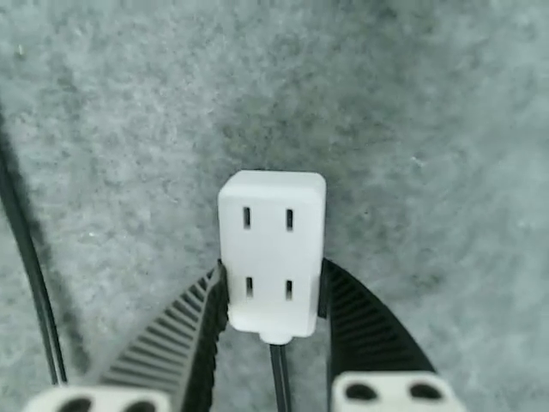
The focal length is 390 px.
- measured depth of the grey felt counter at [429, 128]: 122 mm.
- measured depth of the white outlet socket at [272, 254]: 109 mm.
- measured depth of the point at [498, 354]: 149 mm.
- measured depth of the point at [30, 146]: 129 mm.
- measured depth of the point at [326, 254]: 138 mm.
- measured depth of the point at [199, 45]: 117 mm.
- depth to the point at [244, 328]: 120 mm.
- estimated depth of the point at [403, 363]: 78 mm.
